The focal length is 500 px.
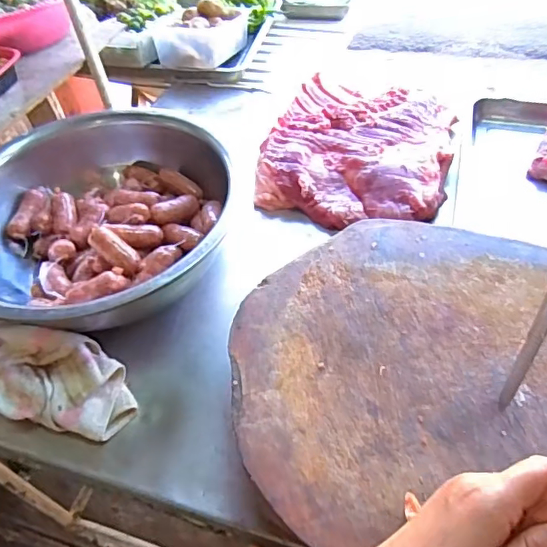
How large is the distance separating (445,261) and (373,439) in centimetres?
22.9

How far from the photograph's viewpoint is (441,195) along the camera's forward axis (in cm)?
74.5

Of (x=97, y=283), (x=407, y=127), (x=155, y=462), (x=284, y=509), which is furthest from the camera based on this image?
(x=407, y=127)

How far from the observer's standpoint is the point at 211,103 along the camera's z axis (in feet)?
3.313

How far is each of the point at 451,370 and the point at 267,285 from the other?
0.217 metres

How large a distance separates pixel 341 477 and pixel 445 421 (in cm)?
10.6

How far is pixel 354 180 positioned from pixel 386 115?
148mm

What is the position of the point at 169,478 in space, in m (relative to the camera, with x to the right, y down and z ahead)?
(-0.105, 0.208, 0.552)

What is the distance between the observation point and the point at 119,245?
0.650 m

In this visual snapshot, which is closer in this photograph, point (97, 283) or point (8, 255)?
point (97, 283)

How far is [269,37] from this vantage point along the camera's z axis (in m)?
1.111

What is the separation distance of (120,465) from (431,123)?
0.662 meters

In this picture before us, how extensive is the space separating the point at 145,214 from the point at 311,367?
0.334 m

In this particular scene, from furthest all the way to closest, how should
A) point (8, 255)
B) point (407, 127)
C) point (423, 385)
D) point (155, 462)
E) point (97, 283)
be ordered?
point (407, 127), point (8, 255), point (97, 283), point (155, 462), point (423, 385)

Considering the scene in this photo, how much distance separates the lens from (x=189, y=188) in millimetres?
781

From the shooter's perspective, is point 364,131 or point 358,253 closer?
point 358,253

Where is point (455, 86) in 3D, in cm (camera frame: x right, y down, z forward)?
(84.4, -86.4, 219.6)

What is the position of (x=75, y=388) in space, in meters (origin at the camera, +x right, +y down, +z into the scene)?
(-0.217, 0.125, 0.597)

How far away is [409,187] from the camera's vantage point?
728 millimetres

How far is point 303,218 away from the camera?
0.777 meters

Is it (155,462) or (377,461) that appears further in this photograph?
(155,462)

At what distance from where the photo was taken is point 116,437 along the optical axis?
1.905ft

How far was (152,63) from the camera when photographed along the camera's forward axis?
103.5cm
